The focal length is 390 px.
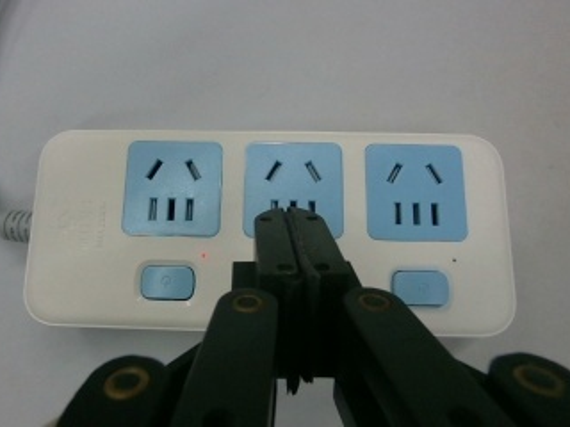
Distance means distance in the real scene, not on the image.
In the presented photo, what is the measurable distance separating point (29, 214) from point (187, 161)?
2.58 inches

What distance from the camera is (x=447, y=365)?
5.8 cm

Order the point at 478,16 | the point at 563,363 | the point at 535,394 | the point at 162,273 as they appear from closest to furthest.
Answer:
the point at 535,394 < the point at 162,273 < the point at 563,363 < the point at 478,16

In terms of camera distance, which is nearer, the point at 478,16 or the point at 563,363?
the point at 563,363

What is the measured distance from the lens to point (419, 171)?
0.140 meters

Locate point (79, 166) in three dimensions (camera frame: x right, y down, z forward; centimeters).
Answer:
(-7.4, -1.7, 13.4)

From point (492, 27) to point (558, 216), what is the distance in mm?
91

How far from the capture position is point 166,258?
0.424 ft

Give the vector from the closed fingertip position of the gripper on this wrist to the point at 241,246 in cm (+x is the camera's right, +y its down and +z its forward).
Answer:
(-1.6, 0.4, 1.7)

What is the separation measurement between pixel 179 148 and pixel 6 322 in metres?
0.103

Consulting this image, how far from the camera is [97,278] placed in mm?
127

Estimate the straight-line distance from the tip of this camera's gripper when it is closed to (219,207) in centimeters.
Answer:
3.2

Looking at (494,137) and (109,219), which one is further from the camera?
(494,137)

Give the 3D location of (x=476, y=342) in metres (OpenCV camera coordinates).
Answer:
(0.076, 0.052, 0.160)

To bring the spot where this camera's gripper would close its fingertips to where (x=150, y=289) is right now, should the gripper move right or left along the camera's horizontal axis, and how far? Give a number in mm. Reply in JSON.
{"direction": "left", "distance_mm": 46}

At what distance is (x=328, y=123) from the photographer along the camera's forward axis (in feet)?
0.569

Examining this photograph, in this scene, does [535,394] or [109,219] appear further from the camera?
[109,219]

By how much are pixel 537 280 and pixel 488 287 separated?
46mm

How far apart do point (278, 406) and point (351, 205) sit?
83 mm

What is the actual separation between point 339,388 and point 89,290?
0.091m

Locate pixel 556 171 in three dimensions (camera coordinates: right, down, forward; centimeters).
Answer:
(11.7, -1.8, 17.5)

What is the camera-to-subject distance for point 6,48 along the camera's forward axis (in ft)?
0.563

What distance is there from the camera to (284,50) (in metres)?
0.179

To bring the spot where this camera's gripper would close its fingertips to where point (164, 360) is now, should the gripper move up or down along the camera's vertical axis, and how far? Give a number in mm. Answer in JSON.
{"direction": "down", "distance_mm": 51}

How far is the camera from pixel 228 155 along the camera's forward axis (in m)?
0.137

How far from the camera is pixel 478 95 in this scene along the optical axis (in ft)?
0.591

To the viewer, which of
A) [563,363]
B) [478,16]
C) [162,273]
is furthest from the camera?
[478,16]
